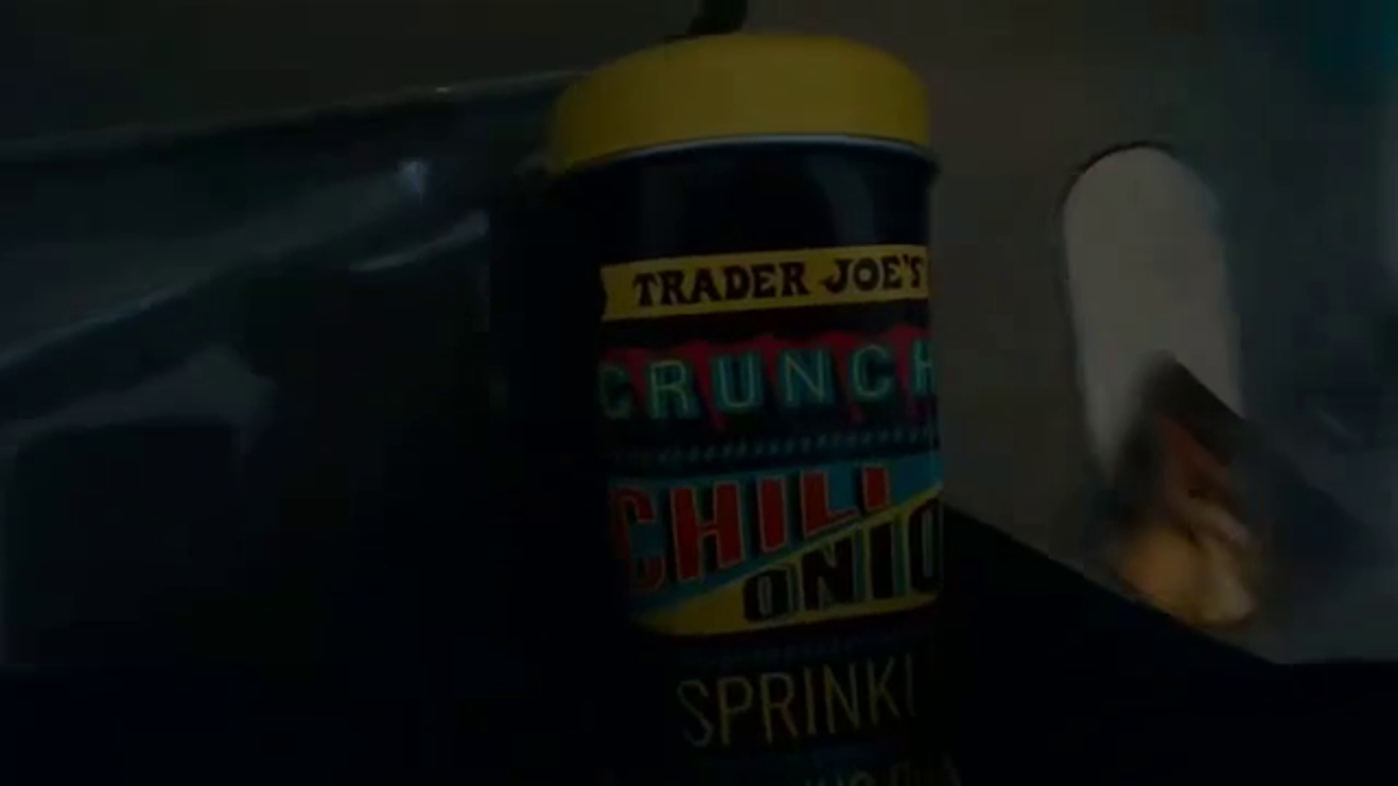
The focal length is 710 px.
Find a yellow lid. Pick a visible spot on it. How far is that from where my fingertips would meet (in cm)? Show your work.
Where the fingertips would meet: at (774, 521), depth ≈ 10.9 cm
Yellow lid: at (745, 84), depth ≈ 7.0 cm
Ahead = object depth - fingertip depth = 7.0 - 10.9 = -3.9 cm
Right of the fingertips ≈ -0.7 cm
Down from the fingertips ≈ -5.0 cm
Distance = sqrt(ahead^2 + right^2 + down^2) = sqrt((-3.9)^2 + (-0.7)^2 + (-5.0)^2) = 6.4 cm
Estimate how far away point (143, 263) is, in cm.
9.0
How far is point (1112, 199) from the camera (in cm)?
16.5
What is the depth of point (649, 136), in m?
0.07
